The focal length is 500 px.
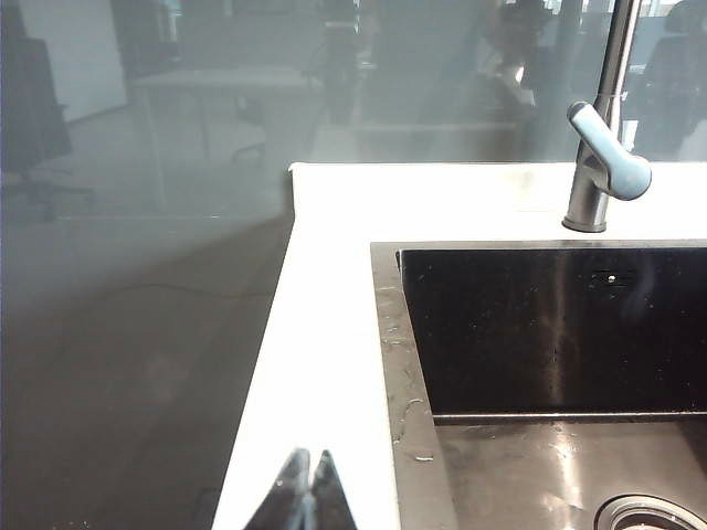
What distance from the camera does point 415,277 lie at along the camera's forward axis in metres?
0.493

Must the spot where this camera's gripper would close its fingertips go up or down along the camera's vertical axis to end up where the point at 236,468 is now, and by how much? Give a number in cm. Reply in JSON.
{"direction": "down", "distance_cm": 5.9}

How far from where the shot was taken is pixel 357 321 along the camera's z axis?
365mm

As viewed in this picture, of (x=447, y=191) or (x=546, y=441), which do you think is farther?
(x=447, y=191)

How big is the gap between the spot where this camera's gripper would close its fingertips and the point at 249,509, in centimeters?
14.8

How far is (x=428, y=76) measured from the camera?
56.8 centimetres

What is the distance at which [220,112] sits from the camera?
0.566 m

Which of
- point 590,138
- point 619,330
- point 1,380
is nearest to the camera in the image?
point 590,138

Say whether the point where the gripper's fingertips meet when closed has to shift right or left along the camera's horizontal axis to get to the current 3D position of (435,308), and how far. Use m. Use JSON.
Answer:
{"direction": "right", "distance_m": 0.083}

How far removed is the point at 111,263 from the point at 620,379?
2.010 ft

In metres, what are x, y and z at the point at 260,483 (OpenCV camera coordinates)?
(-0.047, 0.100, 0.233)

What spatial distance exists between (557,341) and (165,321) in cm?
48.4

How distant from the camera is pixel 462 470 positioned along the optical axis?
1.632ft

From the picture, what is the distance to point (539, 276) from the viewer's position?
1.635ft

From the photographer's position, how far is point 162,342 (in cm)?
67.5

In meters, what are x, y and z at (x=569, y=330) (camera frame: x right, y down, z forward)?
(0.215, 0.067, 0.524)

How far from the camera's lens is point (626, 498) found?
0.467 metres

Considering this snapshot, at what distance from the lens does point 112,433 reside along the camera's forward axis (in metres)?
0.727

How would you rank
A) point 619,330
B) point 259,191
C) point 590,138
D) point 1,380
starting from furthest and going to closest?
point 1,380 > point 259,191 > point 619,330 > point 590,138

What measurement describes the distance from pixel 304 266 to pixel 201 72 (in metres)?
0.261

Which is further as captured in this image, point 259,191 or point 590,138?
point 259,191

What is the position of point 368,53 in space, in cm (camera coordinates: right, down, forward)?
(0.6, -23.4, 55.4)

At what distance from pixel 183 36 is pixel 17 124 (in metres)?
0.212

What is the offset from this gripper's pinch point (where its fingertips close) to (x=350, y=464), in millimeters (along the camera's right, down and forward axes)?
(3, 57, 147)

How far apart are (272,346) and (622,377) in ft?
1.344

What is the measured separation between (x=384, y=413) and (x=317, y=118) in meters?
0.400

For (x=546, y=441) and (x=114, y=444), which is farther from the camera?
(x=114, y=444)
